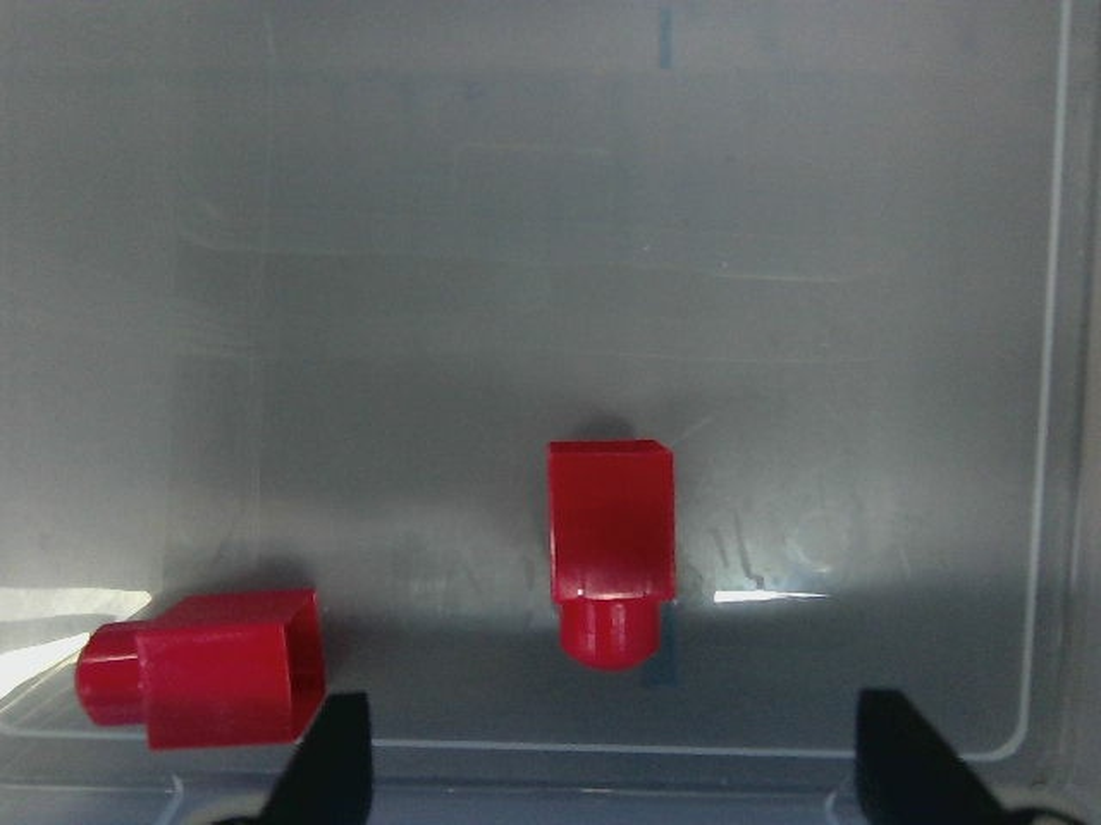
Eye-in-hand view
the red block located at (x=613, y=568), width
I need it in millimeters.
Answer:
about 30 millimeters
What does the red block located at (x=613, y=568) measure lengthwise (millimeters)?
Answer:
about 58 millimeters
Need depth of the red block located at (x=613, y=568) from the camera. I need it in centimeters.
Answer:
about 19.4 centimeters
